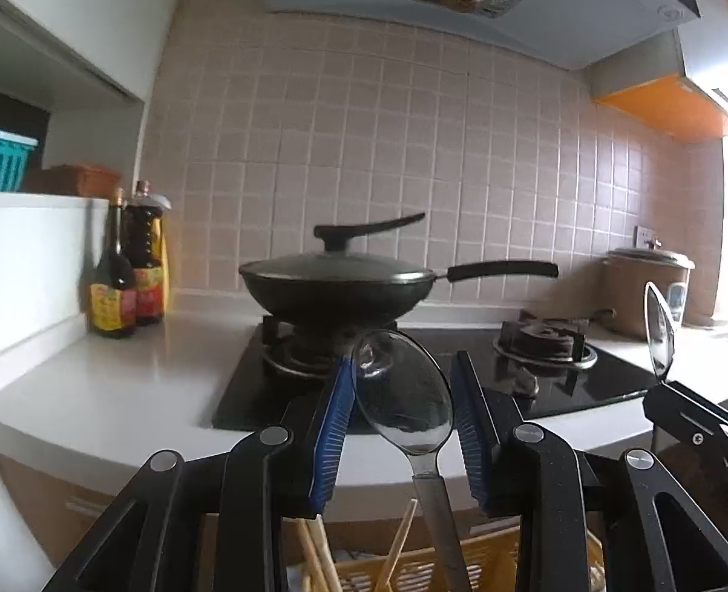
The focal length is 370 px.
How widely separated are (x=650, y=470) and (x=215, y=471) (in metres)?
0.095

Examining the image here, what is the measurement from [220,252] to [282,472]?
0.831 meters

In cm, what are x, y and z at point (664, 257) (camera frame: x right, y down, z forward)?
(77.2, -8.9, 72.9)

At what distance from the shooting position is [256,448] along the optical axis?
0.077 meters

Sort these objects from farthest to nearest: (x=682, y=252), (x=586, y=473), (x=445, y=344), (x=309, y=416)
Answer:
(x=682, y=252) > (x=445, y=344) > (x=309, y=416) > (x=586, y=473)

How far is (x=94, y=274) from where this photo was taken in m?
0.563

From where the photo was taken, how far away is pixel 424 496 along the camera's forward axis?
10.7 centimetres

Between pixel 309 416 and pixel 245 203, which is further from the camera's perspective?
pixel 245 203

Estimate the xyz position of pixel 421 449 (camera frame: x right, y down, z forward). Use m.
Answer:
(0.018, 0.051, 0.115)

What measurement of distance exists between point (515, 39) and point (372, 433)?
1.011m

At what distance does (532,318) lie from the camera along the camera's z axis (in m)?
0.739

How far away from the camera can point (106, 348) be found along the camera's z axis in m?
0.528

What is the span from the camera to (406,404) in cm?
12.1

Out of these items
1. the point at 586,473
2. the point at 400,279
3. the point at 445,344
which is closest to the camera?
the point at 586,473

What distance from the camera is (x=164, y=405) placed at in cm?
40.3

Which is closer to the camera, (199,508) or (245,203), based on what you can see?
(199,508)

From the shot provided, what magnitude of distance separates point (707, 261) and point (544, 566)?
148.3 centimetres

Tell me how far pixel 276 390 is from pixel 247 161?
560 millimetres

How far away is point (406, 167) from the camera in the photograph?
849 mm

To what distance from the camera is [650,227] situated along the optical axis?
98.3cm

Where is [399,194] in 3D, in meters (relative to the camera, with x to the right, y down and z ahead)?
(0.082, -0.243, 0.861)

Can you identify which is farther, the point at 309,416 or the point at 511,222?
the point at 511,222

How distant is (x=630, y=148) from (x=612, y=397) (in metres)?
0.925
